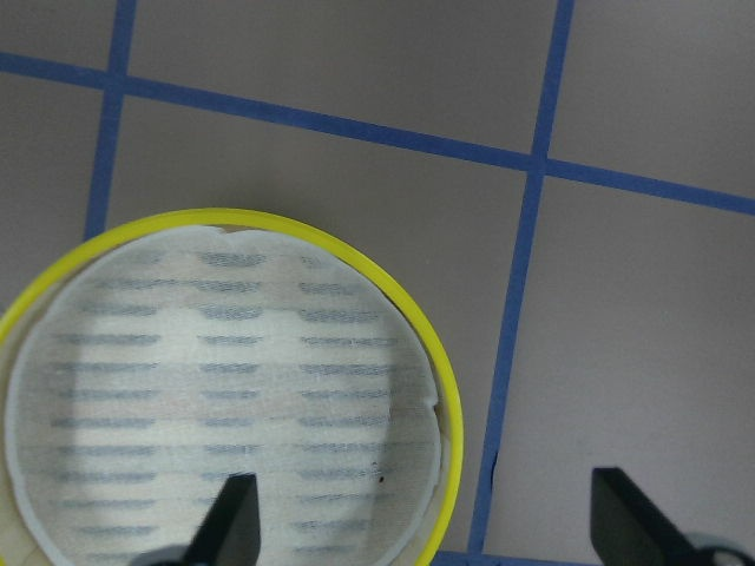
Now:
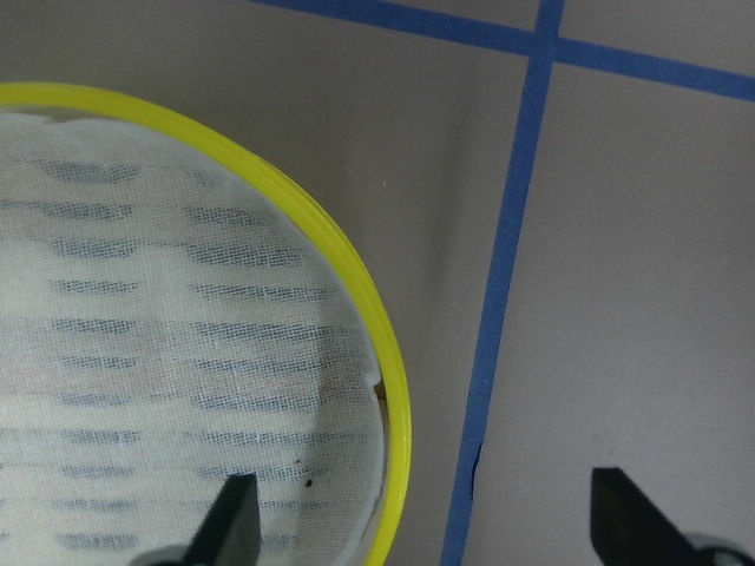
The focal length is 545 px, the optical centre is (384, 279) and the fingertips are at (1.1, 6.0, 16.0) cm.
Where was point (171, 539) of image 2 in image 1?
[280, 525]
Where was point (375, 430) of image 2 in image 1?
[432, 438]
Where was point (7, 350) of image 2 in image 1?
[168, 388]
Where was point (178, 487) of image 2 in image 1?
[287, 485]
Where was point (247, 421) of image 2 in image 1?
[338, 435]
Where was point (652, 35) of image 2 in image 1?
[610, 156]
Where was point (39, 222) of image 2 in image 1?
[194, 295]
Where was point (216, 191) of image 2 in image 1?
[323, 272]
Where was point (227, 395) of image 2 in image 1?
[324, 416]
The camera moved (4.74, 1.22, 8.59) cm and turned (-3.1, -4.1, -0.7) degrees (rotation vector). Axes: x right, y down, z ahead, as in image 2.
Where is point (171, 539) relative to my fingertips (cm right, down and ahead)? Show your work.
Match in image 1: (280, 525)
Lens distortion: small
Without the rotation = (280, 525) rotated by (3.1, 4.1, 0.7) degrees = (319, 487)
Shift in x = 319 - 171 = 148 px
Pixels from centre = 319 - 384 = -65 px
Depth = (focal length × move right - pixels from centre × move ahead) / shift = (545 × 4.74 - (-65) × 8.59) / 148 = (2583.3 - (-558.35)) / 148 = 3141.65 / 148 = 21.2 cm
Right of the camera = (x - centre x) × depth / focal length = (171 - 384) × 21.2 / 545 = -8.3 cm
Down from the camera = (y - centre y) × depth / focal length = (539 - 279) × 21.2 / 545 = 10.1 cm
Offset = (right, down, depth) - fingertips = (-8.3, 10.1, 21.2) - (1.1, 6.0, 16.0) = (-9.4, 4.1, 5.2) cm
Is that point where the fingertips would close? no
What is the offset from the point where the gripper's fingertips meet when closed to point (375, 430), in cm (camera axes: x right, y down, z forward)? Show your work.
Match in image 1: (432, 438)
Lens distortion: small
Without the rotation = (432, 438) rotated by (3.1, 4.1, 0.7) degrees = (469, 408)
Shift in x = 469 - 375 = 94 px
Pixels from centre = 469 - 384 = 85 px
Depth = (focal length × move right - pixels from centre × move ahead) / shift = (545 × 4.74 - 85 × 8.59) / 94 = (2583.3 - 730.15) / 94 = 1853.15 / 94 = 19.7 cm
Right of the camera = (x - centre x) × depth / focal length = (375 - 384) × 19.7 / 545 = -0.3 cm
Down from the camera = (y - centre y) × depth / focal length = (430 - 279) × 19.7 / 545 = 5.5 cm
Offset = (right, down, depth) - fingertips = (-0.3, 5.5, 19.7) - (1.1, 6.0, 16.0) = (-1.4, -0.5, 3.7) cm
Is that point where the fingertips would close? no
